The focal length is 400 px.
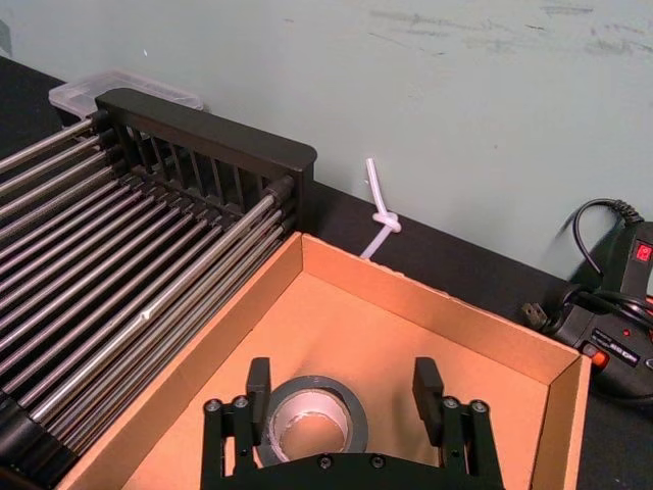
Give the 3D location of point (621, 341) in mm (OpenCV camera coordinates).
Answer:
(173, 53, 234)

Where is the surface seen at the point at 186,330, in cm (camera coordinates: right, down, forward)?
(-8.2, 4.5, 23.0)

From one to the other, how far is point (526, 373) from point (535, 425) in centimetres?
3.2

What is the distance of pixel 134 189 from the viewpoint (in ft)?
1.224

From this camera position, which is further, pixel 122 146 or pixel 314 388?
pixel 122 146

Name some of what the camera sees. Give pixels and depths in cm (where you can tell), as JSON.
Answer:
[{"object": "brown box", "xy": [408, 317], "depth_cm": 28.6}, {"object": "roll", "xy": [311, 419], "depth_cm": 23.7}, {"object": "cable", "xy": [624, 303]}, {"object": "knotted white cord", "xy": [380, 214]}]

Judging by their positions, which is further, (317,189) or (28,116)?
(28,116)

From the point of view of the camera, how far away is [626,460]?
0.223 m

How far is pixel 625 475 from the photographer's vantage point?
0.714 feet

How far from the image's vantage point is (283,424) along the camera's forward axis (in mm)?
222

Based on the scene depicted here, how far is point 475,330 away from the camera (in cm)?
25.7

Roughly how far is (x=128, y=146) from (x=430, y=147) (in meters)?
0.271

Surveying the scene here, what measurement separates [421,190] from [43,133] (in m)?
0.444

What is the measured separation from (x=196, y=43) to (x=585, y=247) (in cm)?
39.0

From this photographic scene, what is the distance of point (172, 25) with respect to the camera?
1.301 feet

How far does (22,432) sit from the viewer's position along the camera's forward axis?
15.6 centimetres

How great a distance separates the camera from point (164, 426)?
0.226 metres

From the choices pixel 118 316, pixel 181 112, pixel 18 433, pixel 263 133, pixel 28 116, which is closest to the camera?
pixel 18 433
